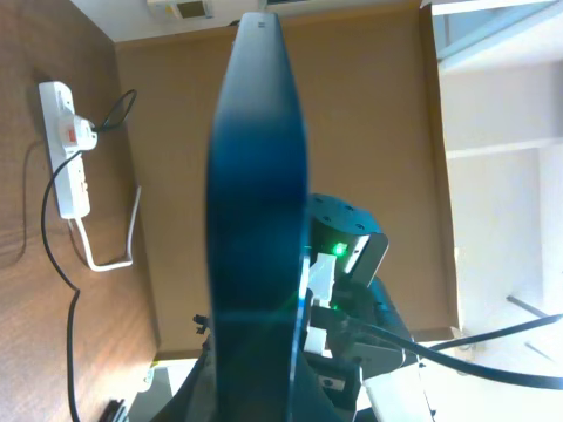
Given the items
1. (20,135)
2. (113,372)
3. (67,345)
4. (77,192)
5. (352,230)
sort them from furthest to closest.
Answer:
(113,372)
(77,192)
(67,345)
(20,135)
(352,230)

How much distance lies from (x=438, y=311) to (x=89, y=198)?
862 mm

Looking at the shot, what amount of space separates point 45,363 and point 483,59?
2150mm

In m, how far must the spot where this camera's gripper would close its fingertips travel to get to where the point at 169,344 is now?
1.01

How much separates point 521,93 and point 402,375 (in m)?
2.39

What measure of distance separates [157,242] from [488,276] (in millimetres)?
2320

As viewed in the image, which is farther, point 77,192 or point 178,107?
point 178,107

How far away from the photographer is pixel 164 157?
3.186ft

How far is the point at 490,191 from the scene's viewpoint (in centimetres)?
247.9

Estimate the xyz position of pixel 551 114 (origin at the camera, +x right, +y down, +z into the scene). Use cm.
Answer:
(153.5, -55.1, 223.6)

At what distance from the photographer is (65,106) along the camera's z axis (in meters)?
0.56

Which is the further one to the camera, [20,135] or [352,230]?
[20,135]

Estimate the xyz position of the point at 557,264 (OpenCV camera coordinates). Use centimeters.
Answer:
(168.9, 32.7, 241.0)

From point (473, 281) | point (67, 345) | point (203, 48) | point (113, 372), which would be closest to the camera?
point (67, 345)

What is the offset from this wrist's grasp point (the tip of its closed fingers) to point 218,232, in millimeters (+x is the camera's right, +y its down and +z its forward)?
(-2, -31, -45)

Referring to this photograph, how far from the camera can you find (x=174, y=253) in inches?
39.13

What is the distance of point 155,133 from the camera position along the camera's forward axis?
37.97 inches

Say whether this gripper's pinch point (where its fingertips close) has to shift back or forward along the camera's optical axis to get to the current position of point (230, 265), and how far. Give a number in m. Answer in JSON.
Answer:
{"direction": "back", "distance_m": 0.044}

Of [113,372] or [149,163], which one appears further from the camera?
[149,163]

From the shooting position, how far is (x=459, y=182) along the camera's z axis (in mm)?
2462

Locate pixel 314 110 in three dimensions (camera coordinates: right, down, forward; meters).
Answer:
(0.082, -0.250, 0.956)

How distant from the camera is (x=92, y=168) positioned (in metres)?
0.70

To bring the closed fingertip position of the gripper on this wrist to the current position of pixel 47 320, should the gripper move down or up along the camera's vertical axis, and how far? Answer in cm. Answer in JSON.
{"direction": "down", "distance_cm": 11.3}

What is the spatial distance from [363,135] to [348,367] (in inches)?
31.28

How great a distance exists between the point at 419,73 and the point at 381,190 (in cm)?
30.5

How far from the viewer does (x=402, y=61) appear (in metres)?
0.96

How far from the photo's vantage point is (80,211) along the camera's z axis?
0.58 metres
